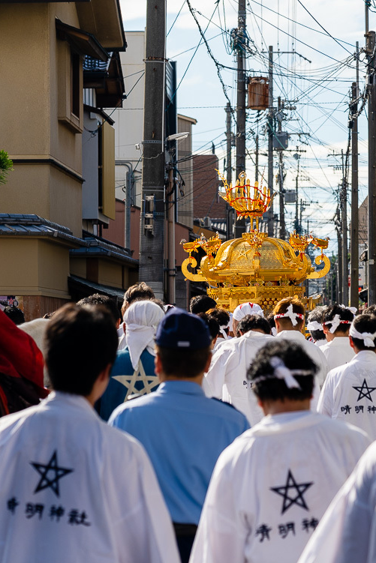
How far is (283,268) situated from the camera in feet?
54.2

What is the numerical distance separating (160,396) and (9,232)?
1281 centimetres

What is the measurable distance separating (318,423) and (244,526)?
0.46 metres

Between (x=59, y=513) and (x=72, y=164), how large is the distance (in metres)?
18.9

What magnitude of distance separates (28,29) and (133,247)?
23.5 m

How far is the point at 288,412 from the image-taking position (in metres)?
3.79

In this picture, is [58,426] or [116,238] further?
[116,238]

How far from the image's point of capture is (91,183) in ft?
83.0

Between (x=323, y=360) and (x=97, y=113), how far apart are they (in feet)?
55.4

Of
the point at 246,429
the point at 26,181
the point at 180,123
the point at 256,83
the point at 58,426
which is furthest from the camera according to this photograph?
the point at 180,123

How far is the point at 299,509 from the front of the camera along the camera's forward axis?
370 centimetres

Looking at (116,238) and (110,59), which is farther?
(116,238)

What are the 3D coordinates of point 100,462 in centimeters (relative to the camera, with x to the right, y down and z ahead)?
(-29, 59, 335)

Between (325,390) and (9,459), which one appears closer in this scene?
(9,459)

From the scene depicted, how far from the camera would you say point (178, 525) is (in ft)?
13.8

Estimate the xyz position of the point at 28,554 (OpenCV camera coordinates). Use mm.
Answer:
(-518, 886, 3335)

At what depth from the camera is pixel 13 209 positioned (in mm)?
19515

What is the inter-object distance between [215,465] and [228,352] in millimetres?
5646

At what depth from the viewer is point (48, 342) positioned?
356cm

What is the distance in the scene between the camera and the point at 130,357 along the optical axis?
6.82 metres

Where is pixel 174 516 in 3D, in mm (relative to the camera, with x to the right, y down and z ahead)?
(-55, 959, 4199)

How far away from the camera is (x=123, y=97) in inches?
1117

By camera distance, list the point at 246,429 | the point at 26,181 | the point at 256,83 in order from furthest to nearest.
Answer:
the point at 256,83 → the point at 26,181 → the point at 246,429
